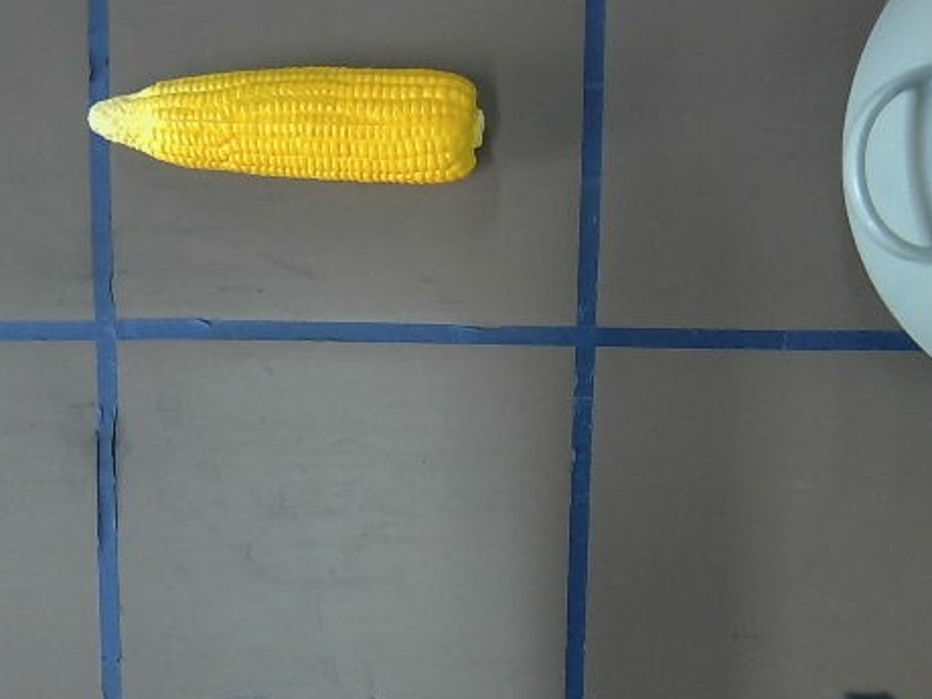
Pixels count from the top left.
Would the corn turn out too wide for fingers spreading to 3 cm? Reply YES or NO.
YES.

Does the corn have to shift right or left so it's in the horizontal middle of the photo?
right

